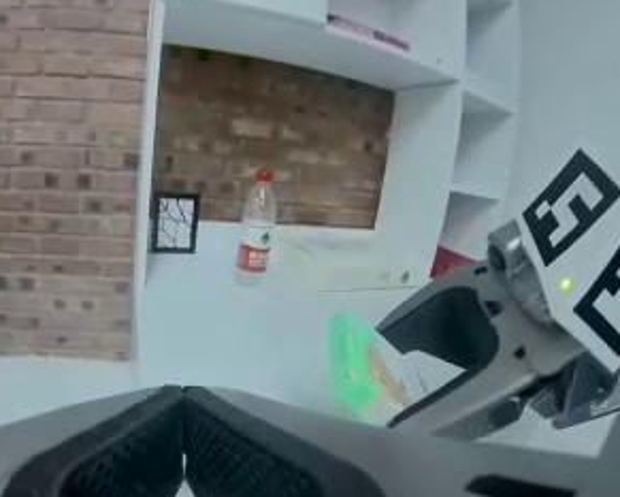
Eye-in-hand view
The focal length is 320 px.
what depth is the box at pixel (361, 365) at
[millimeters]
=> 201
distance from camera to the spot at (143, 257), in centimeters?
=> 50.3
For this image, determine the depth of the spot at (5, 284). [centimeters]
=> 59.9
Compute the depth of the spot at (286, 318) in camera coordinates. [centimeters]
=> 55.8
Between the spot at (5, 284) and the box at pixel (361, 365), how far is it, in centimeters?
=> 92.2
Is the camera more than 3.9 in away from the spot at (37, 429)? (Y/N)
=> N
